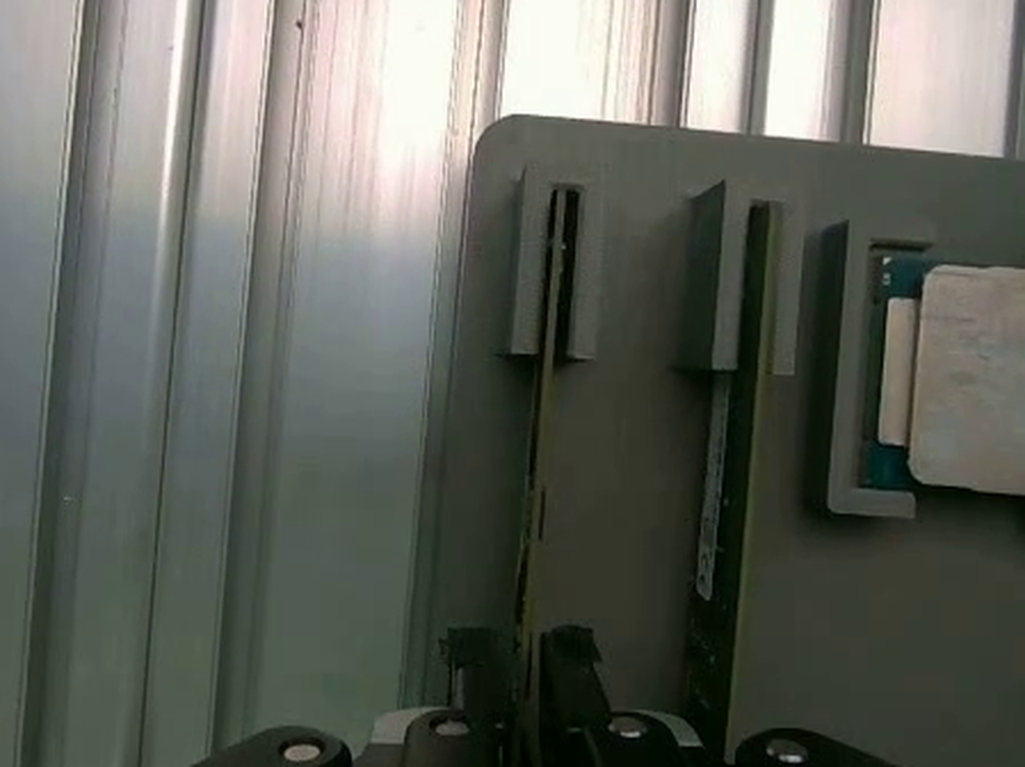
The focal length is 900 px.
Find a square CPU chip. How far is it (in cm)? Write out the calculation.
Location: (1012, 382)
Endpoints: (991, 491), (1007, 268)
Apparent span = √((1007 − 991)² + (491 − 268)²) = 224 px
Physical span ≈ 4.3 cm
Distance from the camera = focal length × physical span / apparent span = 900 × 4.3 / 224 = 17.3 cm
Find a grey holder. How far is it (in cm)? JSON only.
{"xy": [649, 571], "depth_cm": 18.2}
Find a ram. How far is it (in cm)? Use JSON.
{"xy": [537, 416], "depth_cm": 16.4}
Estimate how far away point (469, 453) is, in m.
0.184
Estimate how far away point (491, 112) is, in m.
0.191
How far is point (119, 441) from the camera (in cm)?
18.7
